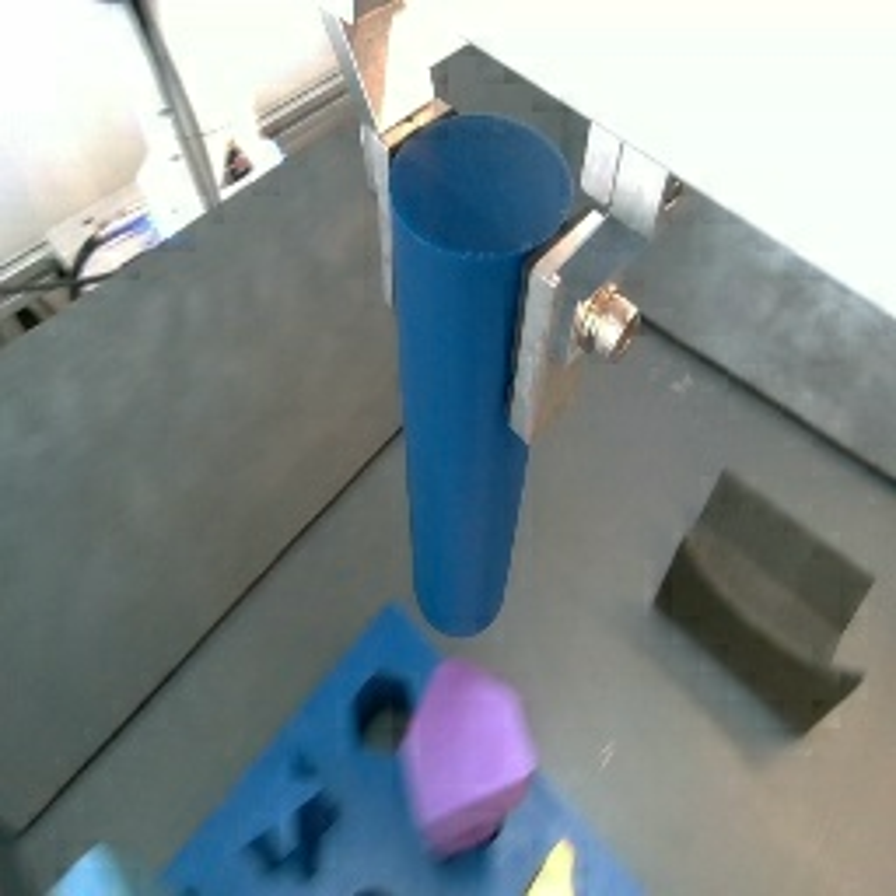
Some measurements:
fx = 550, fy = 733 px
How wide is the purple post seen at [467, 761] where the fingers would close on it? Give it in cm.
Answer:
5.5 cm
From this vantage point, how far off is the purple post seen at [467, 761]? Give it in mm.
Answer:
242 mm
